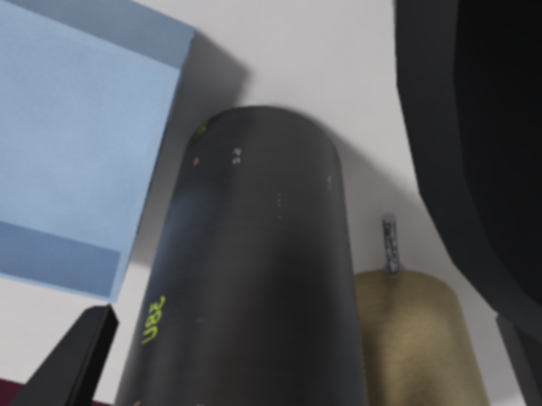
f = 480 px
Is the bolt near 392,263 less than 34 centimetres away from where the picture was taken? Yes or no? yes
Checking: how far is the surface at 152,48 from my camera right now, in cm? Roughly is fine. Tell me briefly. 12 centimetres.
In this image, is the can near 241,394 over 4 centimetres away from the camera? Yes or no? yes
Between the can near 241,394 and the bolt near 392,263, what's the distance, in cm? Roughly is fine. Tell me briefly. ~12 centimetres
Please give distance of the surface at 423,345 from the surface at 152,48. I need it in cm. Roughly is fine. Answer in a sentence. They're about 13 centimetres apart.
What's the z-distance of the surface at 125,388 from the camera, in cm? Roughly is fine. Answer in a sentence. The depth is 9 centimetres.
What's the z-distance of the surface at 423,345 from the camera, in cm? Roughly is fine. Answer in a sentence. The surface at 423,345 sits about 17 centimetres away.
